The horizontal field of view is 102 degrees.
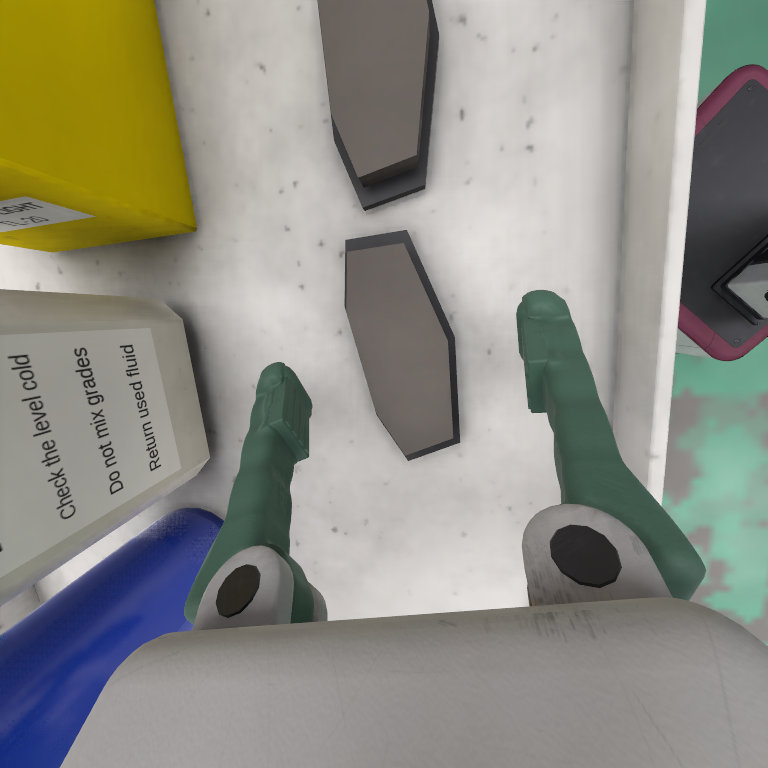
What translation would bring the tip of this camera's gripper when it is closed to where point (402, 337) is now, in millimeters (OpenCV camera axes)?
(1, -11, 12)

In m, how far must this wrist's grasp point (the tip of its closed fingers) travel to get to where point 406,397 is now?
0.026

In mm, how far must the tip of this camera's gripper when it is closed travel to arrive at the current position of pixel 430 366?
19

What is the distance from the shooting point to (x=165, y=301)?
181 millimetres

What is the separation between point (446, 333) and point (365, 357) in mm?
42

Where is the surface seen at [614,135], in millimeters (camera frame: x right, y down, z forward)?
(97, -104, 130)

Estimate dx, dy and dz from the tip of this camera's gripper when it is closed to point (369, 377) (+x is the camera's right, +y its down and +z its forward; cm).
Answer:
(-1.5, 0.8, 1.9)

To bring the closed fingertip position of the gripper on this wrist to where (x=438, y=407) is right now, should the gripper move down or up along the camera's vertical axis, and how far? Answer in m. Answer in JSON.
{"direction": "down", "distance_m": 0.023}

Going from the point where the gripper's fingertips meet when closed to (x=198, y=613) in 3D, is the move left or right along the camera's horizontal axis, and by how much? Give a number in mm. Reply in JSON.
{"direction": "left", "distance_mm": 45}

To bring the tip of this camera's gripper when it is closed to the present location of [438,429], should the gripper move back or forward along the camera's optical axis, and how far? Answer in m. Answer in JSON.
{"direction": "forward", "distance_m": 0.019}

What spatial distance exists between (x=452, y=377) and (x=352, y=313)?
59mm

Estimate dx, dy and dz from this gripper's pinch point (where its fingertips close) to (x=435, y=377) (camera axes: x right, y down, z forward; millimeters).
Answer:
(17, 8, 13)

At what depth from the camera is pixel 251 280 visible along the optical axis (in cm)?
17.0

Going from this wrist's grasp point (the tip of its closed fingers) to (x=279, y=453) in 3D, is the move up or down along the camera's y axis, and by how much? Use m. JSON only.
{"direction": "down", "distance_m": 0.035}

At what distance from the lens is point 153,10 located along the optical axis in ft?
0.477

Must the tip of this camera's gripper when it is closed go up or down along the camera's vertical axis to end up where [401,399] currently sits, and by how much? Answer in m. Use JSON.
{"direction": "down", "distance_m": 0.019}

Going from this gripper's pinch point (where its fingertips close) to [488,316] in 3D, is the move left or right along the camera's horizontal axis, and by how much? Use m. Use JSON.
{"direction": "right", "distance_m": 0.044}

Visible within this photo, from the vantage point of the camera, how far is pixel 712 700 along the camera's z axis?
0.027 m

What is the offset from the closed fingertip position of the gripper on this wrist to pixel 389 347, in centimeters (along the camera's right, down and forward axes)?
(-0.5, -0.6, 1.4)

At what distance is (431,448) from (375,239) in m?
0.111
